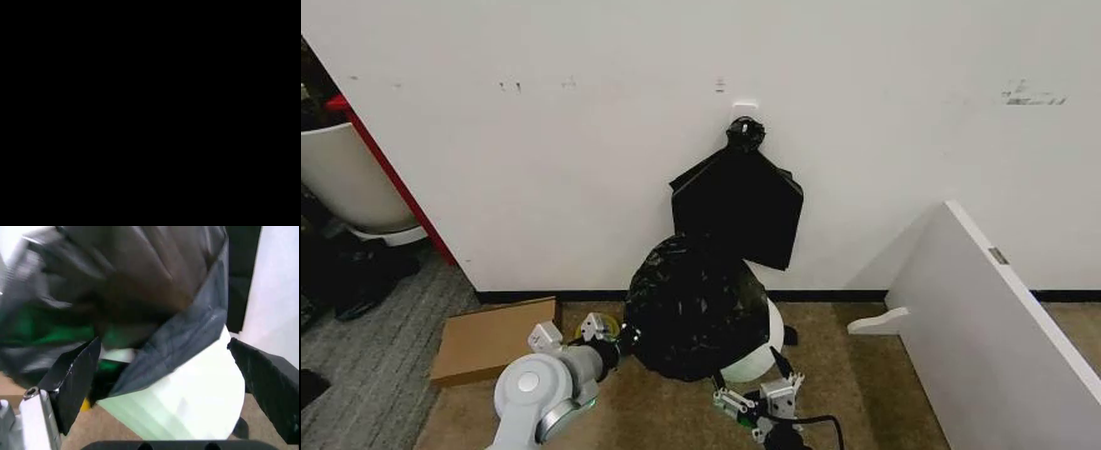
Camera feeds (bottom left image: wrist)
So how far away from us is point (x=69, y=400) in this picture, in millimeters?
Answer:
83 millimeters
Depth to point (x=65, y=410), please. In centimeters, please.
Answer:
7.8 centimeters
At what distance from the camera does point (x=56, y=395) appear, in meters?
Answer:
0.072 meters
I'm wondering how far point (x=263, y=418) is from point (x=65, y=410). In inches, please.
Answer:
23.7 inches
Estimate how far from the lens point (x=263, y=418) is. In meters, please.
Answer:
0.480 meters
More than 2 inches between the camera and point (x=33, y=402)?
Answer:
Yep
